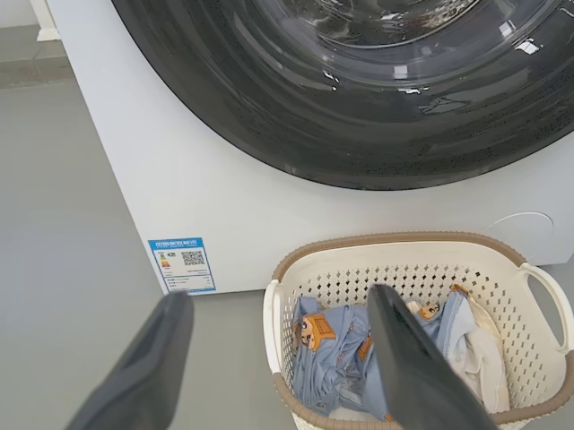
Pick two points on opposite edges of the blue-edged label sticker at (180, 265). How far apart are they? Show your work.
True size ≈ 6.3 cm
Endpoints: (160, 271), (207, 259)
Size in pixels = √((207 - 160)² + (271 - 259)²) = 49 px
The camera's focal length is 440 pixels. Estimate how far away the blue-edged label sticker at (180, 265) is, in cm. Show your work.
Distance from the camera = focal length × true size / size in pixels = 440 × 6.3 / 49 = 56.6 cm
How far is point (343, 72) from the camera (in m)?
0.385
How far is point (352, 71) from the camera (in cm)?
38.8
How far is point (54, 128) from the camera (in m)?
0.905
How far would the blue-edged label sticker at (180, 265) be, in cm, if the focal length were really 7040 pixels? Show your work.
Distance from the camera = focal length × true size / size in pixels = 7040 × 6.3 / 49 = 905.1 cm
